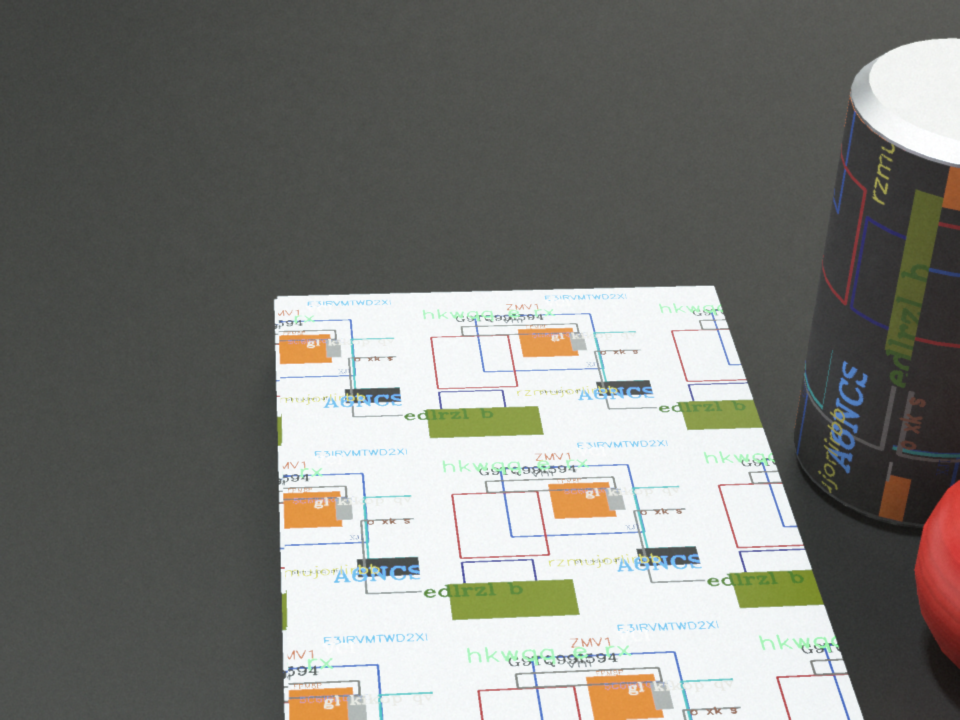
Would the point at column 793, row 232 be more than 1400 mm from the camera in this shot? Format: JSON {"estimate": false}
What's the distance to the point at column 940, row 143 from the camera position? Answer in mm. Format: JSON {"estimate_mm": 482}
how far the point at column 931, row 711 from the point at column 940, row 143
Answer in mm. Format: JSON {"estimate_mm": 141}
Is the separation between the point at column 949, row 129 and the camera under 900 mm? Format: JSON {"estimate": true}
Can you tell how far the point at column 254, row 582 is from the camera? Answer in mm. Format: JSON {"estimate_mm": 523}
